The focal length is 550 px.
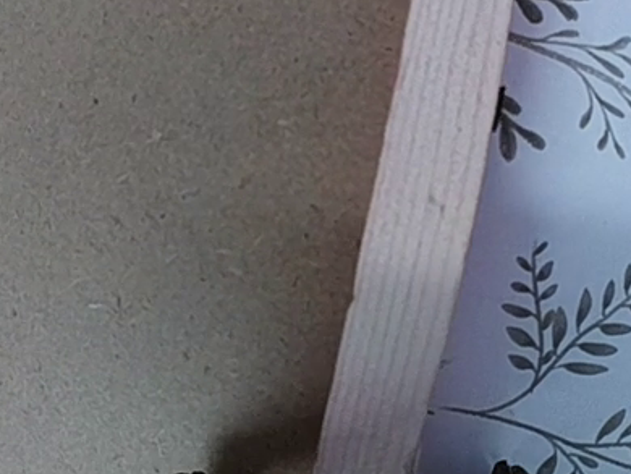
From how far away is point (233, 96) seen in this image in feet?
0.350

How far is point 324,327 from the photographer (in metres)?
0.102

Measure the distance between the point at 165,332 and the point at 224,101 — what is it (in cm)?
4.8

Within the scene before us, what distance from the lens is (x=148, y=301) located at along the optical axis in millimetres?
111

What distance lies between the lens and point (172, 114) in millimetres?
109

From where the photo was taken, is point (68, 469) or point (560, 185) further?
point (68, 469)

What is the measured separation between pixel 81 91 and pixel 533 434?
11.8 centimetres

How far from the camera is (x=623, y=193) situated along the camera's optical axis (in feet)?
0.292

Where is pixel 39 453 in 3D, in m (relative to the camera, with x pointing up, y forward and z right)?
(-0.054, 0.118, -0.068)

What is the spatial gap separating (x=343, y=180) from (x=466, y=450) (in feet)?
0.186

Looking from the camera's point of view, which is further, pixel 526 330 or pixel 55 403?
pixel 55 403

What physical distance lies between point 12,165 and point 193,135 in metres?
0.050

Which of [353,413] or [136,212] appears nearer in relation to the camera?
[353,413]

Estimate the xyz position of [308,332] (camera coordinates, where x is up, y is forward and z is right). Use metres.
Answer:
(-0.018, 0.103, -0.001)

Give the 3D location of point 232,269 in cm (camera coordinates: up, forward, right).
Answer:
(-0.6, 10.7, -1.6)

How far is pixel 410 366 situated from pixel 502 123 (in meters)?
0.047

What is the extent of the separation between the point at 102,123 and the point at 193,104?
2.2 centimetres

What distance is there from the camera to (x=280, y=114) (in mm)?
105

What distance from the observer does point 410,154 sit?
8.3 centimetres

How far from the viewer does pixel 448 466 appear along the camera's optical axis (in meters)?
0.099

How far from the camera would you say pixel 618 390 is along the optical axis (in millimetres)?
90
